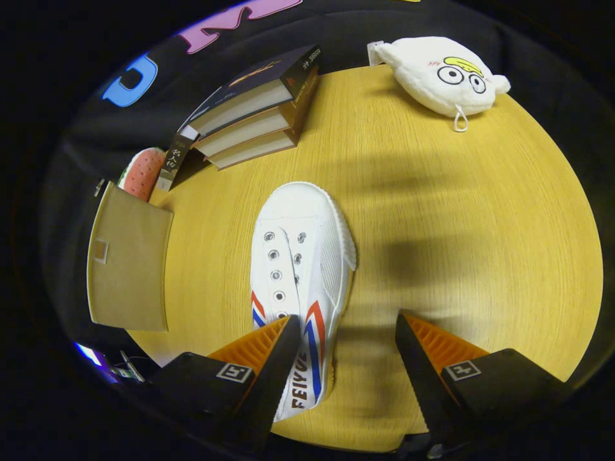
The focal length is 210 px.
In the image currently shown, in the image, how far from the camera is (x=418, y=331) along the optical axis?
0.102m

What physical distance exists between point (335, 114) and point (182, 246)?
35.5 centimetres

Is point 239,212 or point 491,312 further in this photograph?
point 239,212

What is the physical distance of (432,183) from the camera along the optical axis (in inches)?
6.90

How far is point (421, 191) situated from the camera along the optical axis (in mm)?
178

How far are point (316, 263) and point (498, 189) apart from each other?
0.634 feet

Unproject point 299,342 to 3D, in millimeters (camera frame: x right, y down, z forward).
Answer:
(-10, 94, 136)

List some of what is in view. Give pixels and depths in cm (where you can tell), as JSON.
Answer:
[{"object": "white plush toy", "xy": [443, 77]}, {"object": "white canvas shoe", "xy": [302, 269], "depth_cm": 15.5}, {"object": "round wooden table", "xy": [466, 211], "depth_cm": 15.1}, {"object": "tan storage box", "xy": [127, 259]}]

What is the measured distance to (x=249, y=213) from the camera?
271 mm

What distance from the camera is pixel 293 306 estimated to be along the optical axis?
149 mm

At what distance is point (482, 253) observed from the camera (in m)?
0.133

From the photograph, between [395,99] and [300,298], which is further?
[395,99]

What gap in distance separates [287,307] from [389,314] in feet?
0.280

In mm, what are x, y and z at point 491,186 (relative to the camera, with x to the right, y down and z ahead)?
(177, -55, 145)

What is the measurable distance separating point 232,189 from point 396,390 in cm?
35.9

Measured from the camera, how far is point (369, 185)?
0.206 metres

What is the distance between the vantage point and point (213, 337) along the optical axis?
237mm
